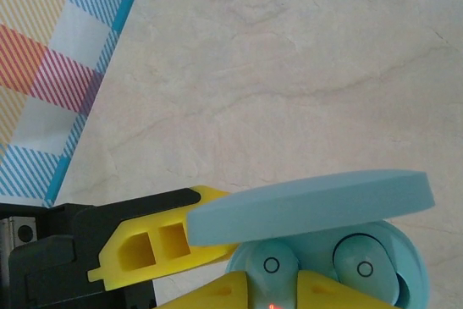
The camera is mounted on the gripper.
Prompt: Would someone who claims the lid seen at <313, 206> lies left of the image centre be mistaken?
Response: yes

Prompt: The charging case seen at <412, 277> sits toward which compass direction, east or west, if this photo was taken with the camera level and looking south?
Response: west

